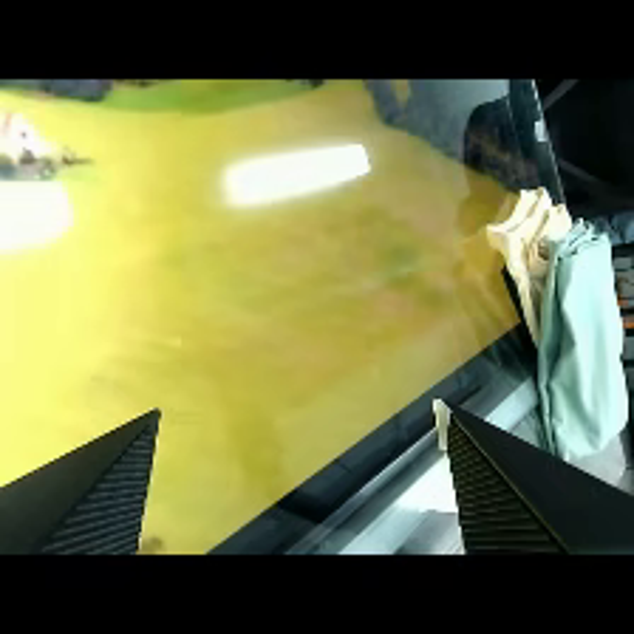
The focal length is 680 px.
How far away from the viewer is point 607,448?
3.615ft

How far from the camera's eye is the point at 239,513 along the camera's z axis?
55.9cm

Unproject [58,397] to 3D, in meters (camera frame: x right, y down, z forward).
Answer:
(-0.159, 0.047, 0.456)

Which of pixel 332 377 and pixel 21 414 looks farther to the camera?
pixel 332 377

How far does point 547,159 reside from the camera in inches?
45.67

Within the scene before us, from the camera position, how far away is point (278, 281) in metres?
0.63

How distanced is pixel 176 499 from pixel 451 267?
50.5 cm

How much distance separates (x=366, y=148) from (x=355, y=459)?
1.137ft

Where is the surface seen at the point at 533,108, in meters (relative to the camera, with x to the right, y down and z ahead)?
(0.402, -0.370, 1.148)

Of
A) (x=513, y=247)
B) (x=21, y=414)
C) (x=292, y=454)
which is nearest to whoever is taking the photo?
(x=21, y=414)

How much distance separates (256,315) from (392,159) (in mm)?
312

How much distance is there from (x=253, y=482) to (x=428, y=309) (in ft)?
1.14

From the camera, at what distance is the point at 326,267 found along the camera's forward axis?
687 mm

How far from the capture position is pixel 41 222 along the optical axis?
0.46 m

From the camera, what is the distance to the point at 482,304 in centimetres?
92.0

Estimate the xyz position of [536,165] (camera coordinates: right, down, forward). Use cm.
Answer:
(39.8, -26.8, 112.2)

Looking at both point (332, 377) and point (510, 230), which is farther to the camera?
point (510, 230)

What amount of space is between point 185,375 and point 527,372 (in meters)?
0.58

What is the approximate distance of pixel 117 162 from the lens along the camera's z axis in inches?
20.33

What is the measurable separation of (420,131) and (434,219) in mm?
113

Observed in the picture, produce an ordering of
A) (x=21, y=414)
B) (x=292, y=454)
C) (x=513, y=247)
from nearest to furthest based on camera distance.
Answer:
(x=21, y=414) → (x=292, y=454) → (x=513, y=247)

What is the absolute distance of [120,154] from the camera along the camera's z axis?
20.43 inches
